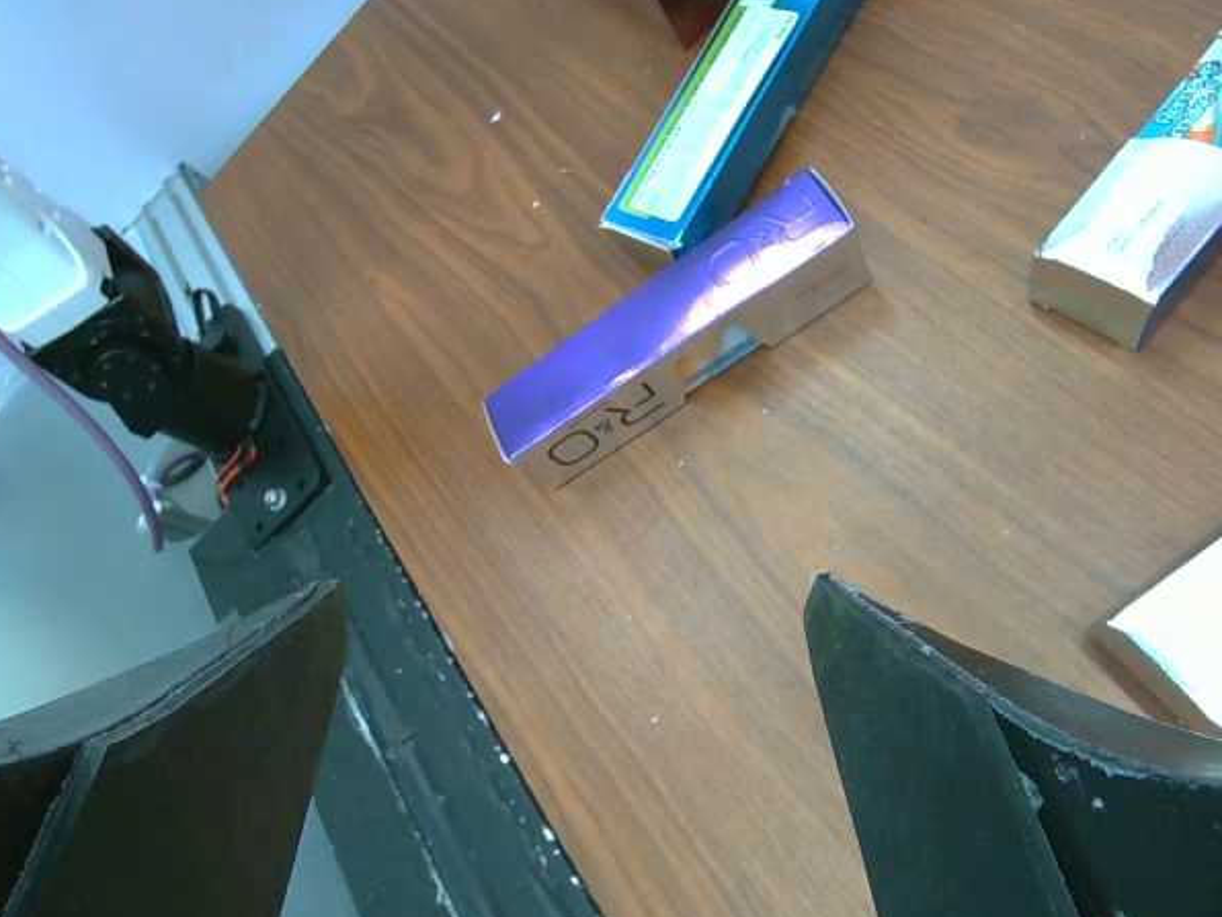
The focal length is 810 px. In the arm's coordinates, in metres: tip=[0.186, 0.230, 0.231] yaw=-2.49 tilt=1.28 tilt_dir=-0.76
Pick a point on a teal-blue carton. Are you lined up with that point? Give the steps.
Teal-blue carton: pixel (751, 78)
Spot straight below the gripper: (827, 707)
Gap right in the image ≈ 0.007 m (measured parallel to the ground, though from here the point appears left of the landing spot)
Gap up in the image ≈ 0.293 m
Image right, in the arm's axes = (cos(yaw), sin(yaw)) = (cos(-2.49), sin(-2.49)) = (-0.795, -0.606)
Image up, in the arm's axes = (-sin(yaw), cos(yaw)) = (0.606, -0.795)
Move = gap right × image right + gap up × image up = 0.007 × (-0.795, -0.606) + 0.293 × (0.606, -0.795) = (0.172, -0.237) m
Target = tip + move = (0.186, 0.230) + (0.172, -0.237) = (0.358, -0.007) m
Length of the move = √(0.172² + (-0.237)²) = 0.293 m
Lined up (within 0.02 m)? 0.293 ≥ 0.02, so no
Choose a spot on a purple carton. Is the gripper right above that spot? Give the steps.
Purple carton: pixel (786, 259)
Spot straight below the gripper: (827, 707)
Gap right in the image ≈ 0.013 m (measured parallel to the ground, though from here the point appears left of the landing spot)
Gap up in the image ≈ 0.181 m
Image right, in the arm's axes = (cos(yaw), sin(yaw)) = (cos(-2.49), sin(-2.49)) = (-0.795, -0.606)
Image up, in the arm's axes = (-sin(yaw), cos(yaw)) = (0.606, -0.795)
Move = gap right × image right + gap up × image up = 0.013 × (-0.795, -0.606) + 0.181 × (0.606, -0.795) = (0.099, -0.152) m
Target = tip + move = (0.186, 0.230) + (0.099, -0.152) = (0.285, 0.078) m
Length of the move = √(0.099² + (-0.152)²) = 0.181 m
Lined up (within 0.02 m)? 0.181 ≥ 0.02, so no
